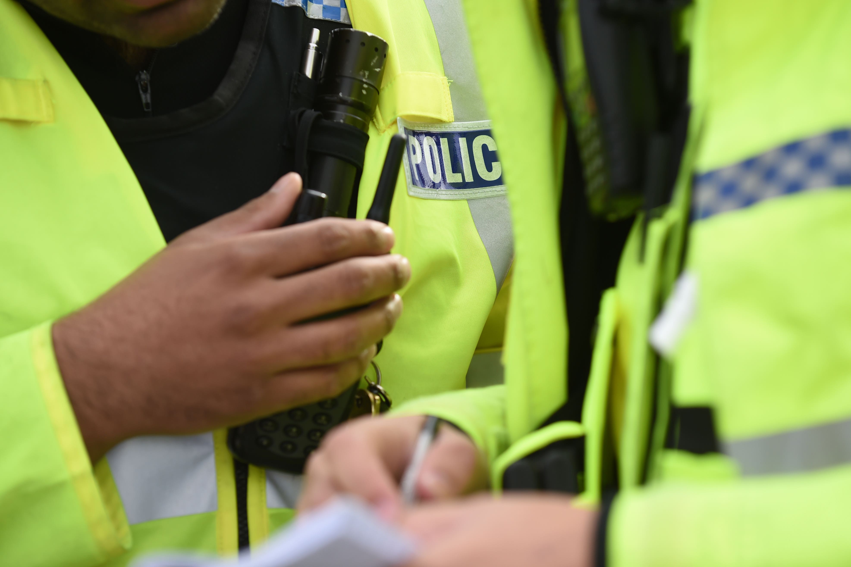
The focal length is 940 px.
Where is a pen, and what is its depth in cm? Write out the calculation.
Position in the image: (418, 459)
Endpoints: (404, 502), (433, 416)
Apparent span = sqrt((433 - 404)^2 + (502 - 416)^2) = 91 px
Physical span ≈ 4.3 cm
Distance = focal length * physical span / apparent span = 940 * 4.3 / 91 = 44.4 cm
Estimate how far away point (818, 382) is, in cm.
37.9
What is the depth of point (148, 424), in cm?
58.3
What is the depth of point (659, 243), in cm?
42.9
